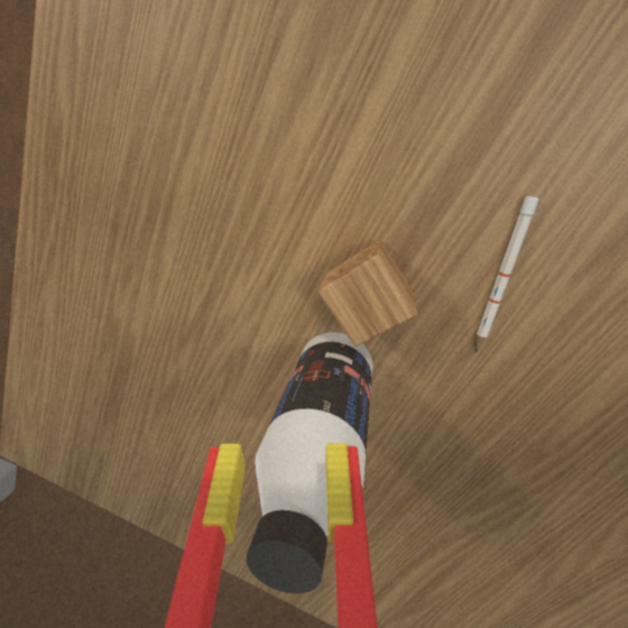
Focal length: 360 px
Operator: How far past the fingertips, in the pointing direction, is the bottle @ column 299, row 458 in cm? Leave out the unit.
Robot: 2.6
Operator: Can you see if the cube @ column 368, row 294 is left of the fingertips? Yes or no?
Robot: No
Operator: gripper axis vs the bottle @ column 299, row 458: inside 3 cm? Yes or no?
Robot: No
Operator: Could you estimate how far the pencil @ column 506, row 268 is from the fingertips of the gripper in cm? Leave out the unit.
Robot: 17.9
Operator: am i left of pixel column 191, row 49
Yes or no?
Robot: No
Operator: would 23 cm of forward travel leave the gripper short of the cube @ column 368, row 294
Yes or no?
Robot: No
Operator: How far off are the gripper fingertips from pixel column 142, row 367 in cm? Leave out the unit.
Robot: 24.2
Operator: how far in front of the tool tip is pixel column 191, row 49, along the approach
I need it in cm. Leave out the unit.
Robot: 19.7
